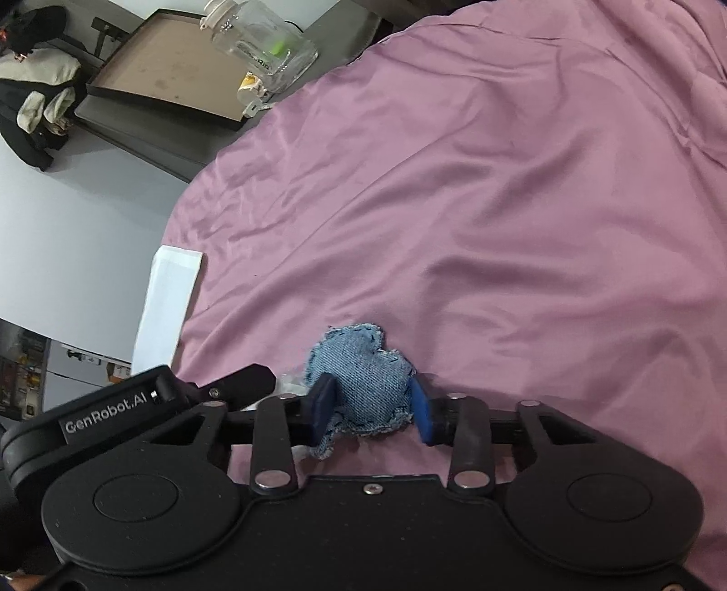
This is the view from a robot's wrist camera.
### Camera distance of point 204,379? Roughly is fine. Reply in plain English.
Relative to the camera, point 204,379 sits at a depth of 29 centimetres.

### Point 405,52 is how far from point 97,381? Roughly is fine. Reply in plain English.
From point 97,381 to point 405,52 it is 281 centimetres.

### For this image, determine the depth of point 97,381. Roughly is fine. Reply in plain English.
The distance between the lens and point 97,381 is 188 centimetres.

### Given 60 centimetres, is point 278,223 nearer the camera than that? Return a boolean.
True

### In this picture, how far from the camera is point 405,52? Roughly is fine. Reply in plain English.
Relative to the camera, point 405,52 sits at a depth of 22 centimetres.

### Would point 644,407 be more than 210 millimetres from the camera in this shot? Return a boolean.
False

